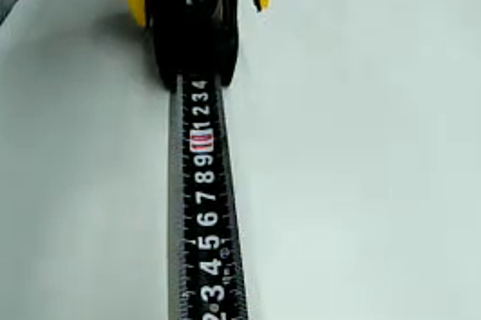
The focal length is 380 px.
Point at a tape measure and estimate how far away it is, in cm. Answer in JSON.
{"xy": [212, 295], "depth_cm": 12.7}
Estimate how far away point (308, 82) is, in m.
0.210
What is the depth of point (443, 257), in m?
0.146
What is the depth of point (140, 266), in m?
0.145
